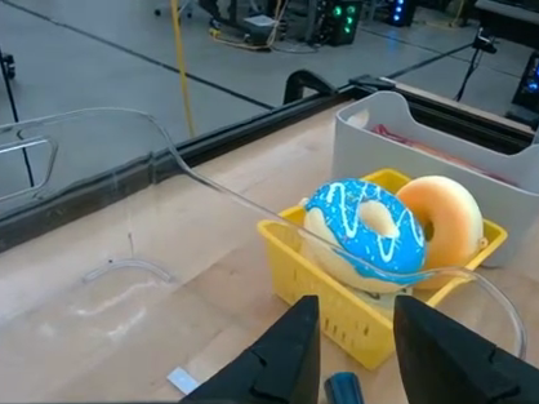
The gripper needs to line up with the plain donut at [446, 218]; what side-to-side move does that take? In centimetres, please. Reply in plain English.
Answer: 7.9 cm to the right or so.
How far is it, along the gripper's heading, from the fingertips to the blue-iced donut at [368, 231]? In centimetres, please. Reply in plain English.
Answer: Roughly 14.0 cm ahead of the tips.
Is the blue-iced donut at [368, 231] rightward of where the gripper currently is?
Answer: yep
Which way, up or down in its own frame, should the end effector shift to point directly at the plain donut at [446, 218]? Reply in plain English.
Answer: In the gripper frame, the vertical direction toward the plain donut at [446, 218] is down.
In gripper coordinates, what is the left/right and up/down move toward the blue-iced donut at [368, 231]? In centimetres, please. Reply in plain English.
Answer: Move 2.0 cm to the right and 2.7 cm down.
